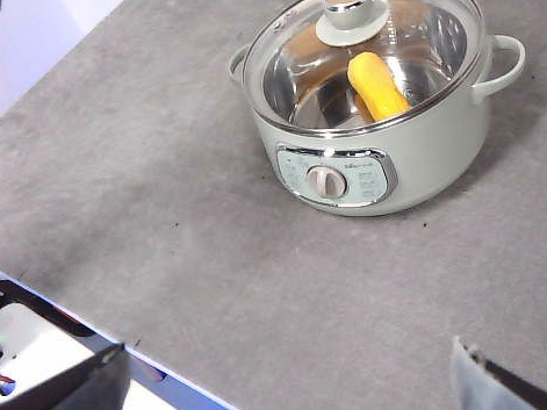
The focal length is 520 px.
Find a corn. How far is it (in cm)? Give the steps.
Pixel: (380, 84)
Endpoints: (359, 96), (393, 76)
Span in pixels = √((393 - 359)² + (96 - 76)²) = 39 px
True span ≈ 4.0 cm
Distance = focal length × true span / span in pixels = 520 × 4.0 / 39 = 53.3 cm
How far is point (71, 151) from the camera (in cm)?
77.1
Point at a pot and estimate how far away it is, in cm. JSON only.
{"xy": [383, 153], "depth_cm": 46.3}
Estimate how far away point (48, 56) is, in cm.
151.6
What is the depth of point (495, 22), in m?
0.677
